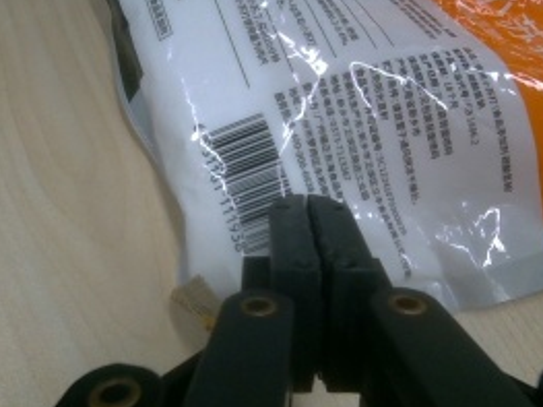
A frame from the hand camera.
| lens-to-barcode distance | 4.8 inches |
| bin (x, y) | Not visible |
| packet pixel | (405,110) |
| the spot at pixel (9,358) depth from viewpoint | 4.7 inches |
